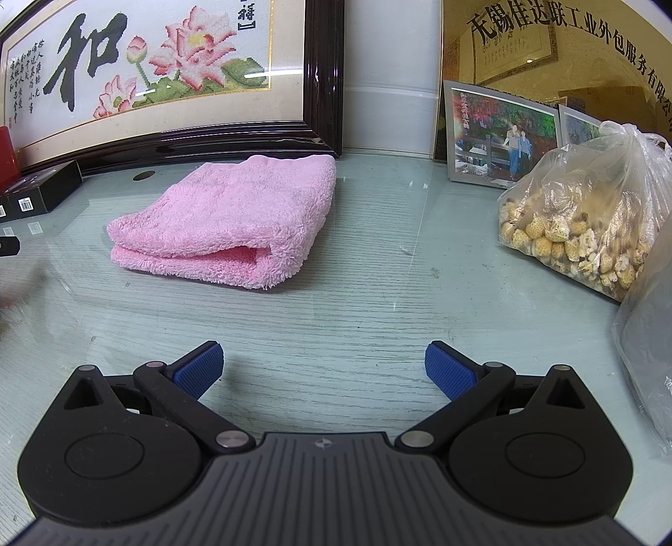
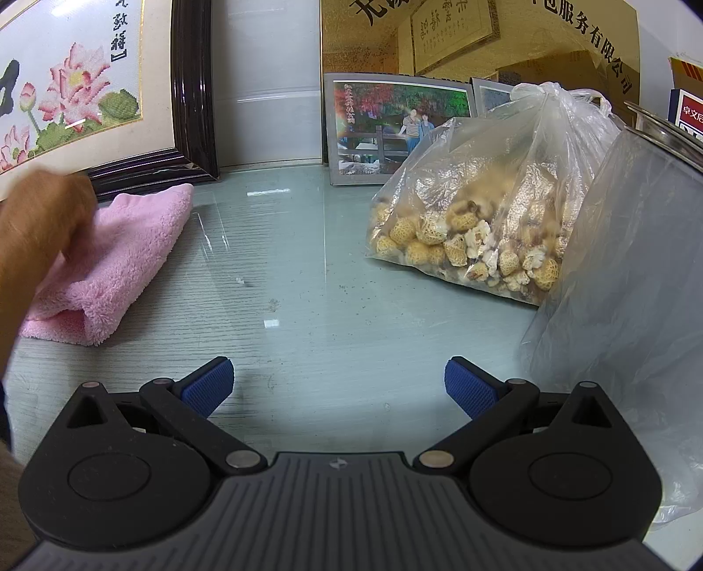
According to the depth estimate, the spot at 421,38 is 30 centimetres from the camera.
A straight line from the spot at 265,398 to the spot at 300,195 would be 22 centimetres long.
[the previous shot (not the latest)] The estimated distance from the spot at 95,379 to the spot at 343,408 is 11 centimetres.
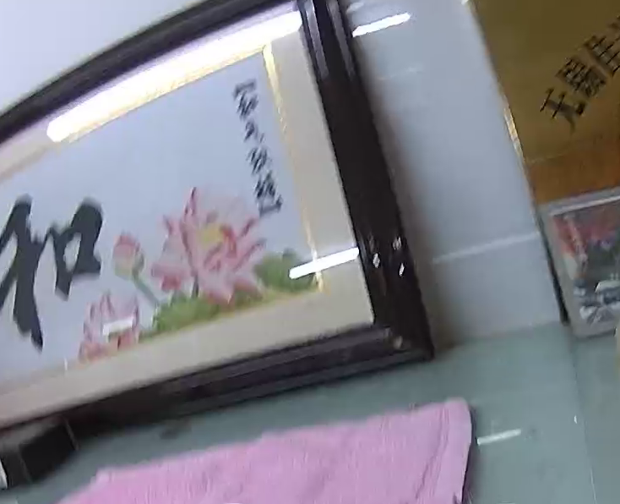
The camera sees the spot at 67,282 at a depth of 73 centimetres.
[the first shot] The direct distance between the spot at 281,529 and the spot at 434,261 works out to 21 centimetres.
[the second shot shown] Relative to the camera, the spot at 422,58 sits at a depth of 31 centimetres.
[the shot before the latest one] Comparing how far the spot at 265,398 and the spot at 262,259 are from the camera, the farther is the spot at 262,259.
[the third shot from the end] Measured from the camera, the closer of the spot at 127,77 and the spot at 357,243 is the spot at 357,243.
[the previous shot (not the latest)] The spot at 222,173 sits 37 centimetres from the camera.
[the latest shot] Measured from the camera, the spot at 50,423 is 65 centimetres away.
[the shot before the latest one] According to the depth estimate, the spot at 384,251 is 21 centimetres from the camera.
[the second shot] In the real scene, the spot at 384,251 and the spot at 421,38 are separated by 30 centimetres, point to point.
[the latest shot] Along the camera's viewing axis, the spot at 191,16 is 69 centimetres out.
